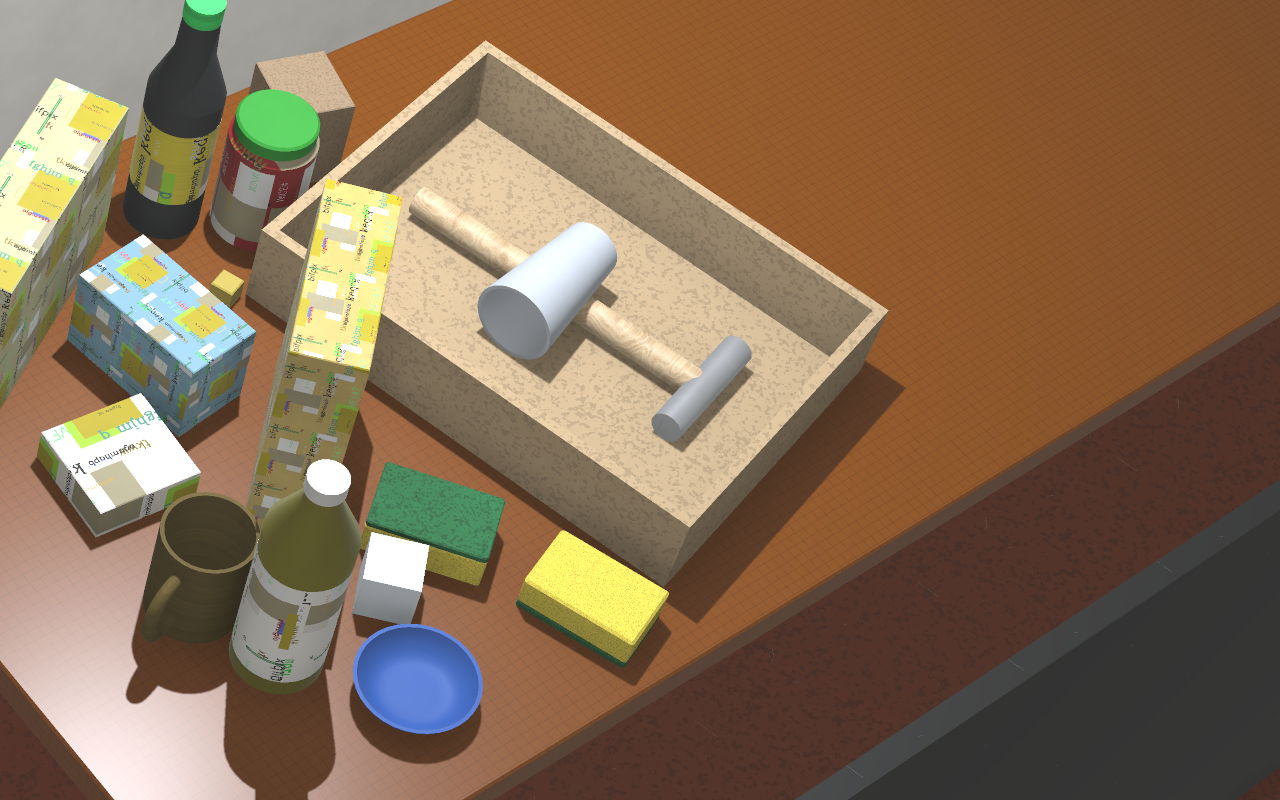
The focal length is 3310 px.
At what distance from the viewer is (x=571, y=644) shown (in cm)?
242.9

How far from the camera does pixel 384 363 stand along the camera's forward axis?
2517 mm

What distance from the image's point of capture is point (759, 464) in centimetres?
252.7

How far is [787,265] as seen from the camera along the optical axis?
264.2cm

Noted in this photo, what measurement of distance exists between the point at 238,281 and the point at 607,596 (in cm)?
38.8

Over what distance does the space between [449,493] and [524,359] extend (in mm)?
184

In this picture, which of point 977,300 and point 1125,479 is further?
point 1125,479

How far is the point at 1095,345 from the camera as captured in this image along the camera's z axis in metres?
2.76

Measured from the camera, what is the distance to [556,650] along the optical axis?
2.42 m

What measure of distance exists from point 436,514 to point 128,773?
311 millimetres

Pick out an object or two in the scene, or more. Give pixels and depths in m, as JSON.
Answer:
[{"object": "box", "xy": [118, 464], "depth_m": 2.390}]

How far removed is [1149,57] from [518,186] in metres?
0.66

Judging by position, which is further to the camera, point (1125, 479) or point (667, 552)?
point (1125, 479)

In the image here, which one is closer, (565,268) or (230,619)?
(230,619)

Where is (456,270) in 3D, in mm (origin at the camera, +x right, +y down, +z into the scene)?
(-146, -103, 2631)

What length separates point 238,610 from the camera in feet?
7.62

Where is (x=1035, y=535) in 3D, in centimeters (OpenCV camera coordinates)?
(41.0, 14.0, 343.2)

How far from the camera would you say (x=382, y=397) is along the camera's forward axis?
2.53 meters
